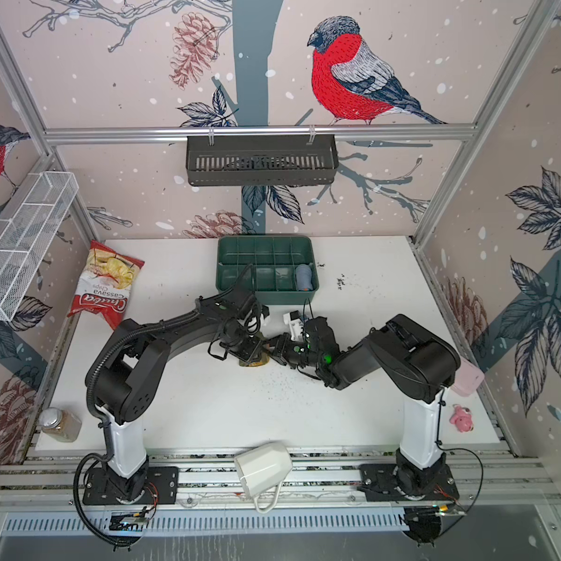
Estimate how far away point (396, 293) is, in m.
1.088
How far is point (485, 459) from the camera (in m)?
0.816
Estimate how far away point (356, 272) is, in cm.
113.2
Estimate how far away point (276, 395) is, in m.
0.875
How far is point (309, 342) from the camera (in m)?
0.799
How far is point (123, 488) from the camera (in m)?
0.632
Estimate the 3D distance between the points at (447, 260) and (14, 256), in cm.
123.0
